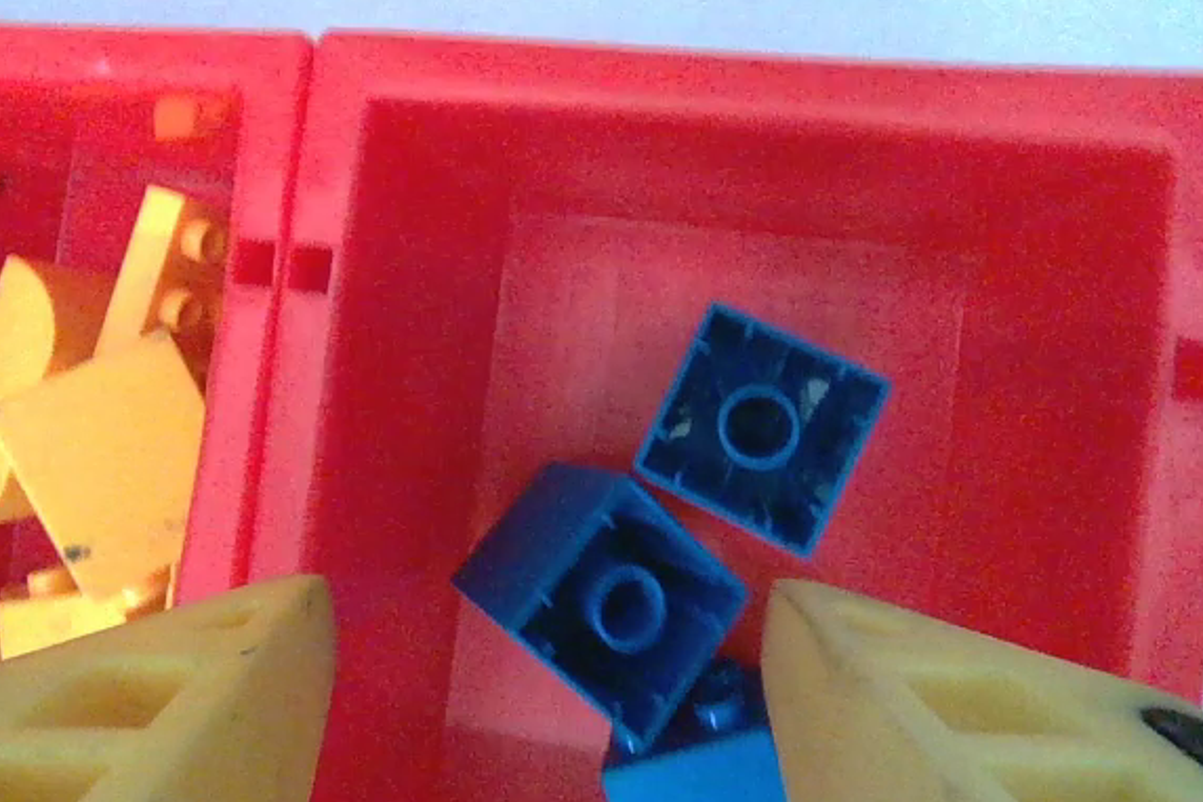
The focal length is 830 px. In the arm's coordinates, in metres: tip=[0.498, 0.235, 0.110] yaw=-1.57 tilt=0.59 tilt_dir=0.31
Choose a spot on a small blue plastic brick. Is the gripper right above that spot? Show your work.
Small blue plastic brick: at (587, 569)
Where the gripper would land: (606, 543)
Gap right in the image ≈ -0.004 m
Gap up in the image ≈ -0.005 m
Image right, in the arm's axes = (cos(yaw), sin(yaw)) = (cos(-1.57), sin(-1.57)) = (0.001, -1.000)
Image up, in the arm's axes = (-sin(yaw), cos(yaw)) = (1.000, 0.001)
Move = gap right × image right + gap up × image up = -0.004 × (0.001, -1.000) + (-0.005) × (1.000, 0.001) = (-0.005, 0.004) m
Target = tip + move = (0.498, 0.235) + (-0.005, 0.004) = (0.493, 0.239) m
Distance to move = √((-0.005)² + 0.004²) = 0.006 m
Lined up (within 0.02 m)? 0.006 < 0.02, so yes
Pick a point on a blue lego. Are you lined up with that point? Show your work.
Blue lego: at (714, 769)
Where the gripper would land: (606, 543)
Gap right in the image ≈ 0.017 m
Gap up in the image ≈ -0.039 m
Image right, in the arm's axes = (cos(yaw), sin(yaw)) = (cos(-1.57), sin(-1.57)) = (0.001, -1.000)
Image up, in the arm's axes = (-sin(yaw), cos(yaw)) = (1.000, 0.001)
Move = gap right × image right + gap up × image up = 0.017 × (0.001, -1.000) + (-0.039) × (1.000, 0.001) = (-0.039, -0.017) m
Target = tip + move = (0.498, 0.235) + (-0.039, -0.017) = (0.459, 0.218) m
Distance to move = √((-0.039)² + (-0.017)²) = 0.043 m
Lined up (within 0.02 m)? 0.043 ≥ 0.02, so no
